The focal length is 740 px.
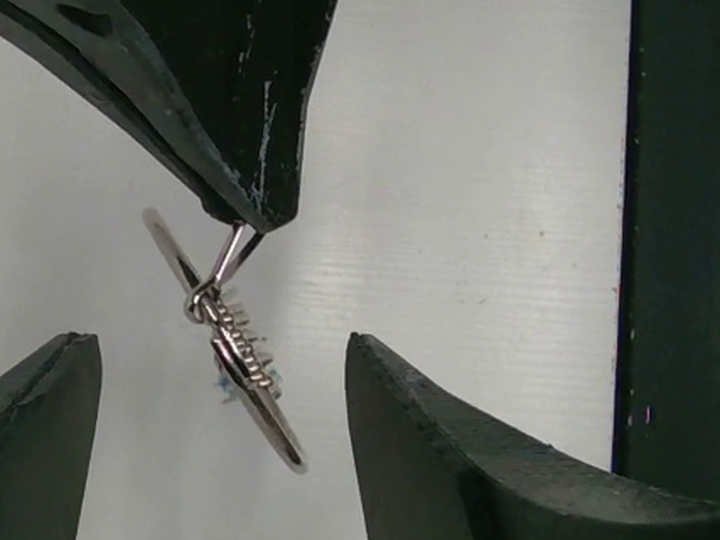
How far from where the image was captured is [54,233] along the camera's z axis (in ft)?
1.297

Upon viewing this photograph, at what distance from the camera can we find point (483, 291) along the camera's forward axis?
40.8 centimetres

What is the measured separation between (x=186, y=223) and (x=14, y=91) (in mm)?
133

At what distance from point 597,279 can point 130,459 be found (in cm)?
26.7

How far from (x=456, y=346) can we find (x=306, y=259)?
0.092m

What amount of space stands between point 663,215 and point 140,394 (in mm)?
297

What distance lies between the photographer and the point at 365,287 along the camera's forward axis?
0.403 m

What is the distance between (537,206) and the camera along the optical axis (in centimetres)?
41.7

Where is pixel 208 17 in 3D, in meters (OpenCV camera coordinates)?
(-0.028, -0.047, 0.133)

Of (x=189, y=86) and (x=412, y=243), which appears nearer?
(x=189, y=86)

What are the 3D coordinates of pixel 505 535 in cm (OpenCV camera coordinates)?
(1.2, 2.3, 6.8)

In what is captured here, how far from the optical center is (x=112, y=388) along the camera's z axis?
0.386 metres

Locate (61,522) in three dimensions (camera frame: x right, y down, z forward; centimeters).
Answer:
(-4.8, 4.1, 11.2)

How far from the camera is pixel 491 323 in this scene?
0.406 m

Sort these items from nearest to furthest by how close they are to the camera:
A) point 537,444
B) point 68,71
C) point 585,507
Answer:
1. point 585,507
2. point 537,444
3. point 68,71

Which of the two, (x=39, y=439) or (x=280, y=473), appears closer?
(x=39, y=439)

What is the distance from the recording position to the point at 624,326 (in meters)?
0.413

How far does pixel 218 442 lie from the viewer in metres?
0.386

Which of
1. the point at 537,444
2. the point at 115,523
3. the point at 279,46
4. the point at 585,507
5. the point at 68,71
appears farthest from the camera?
the point at 115,523

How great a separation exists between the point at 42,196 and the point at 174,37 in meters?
0.310

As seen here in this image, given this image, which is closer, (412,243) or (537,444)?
(537,444)

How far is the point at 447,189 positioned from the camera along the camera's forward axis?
16.31 inches

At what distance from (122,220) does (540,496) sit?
36.3 cm
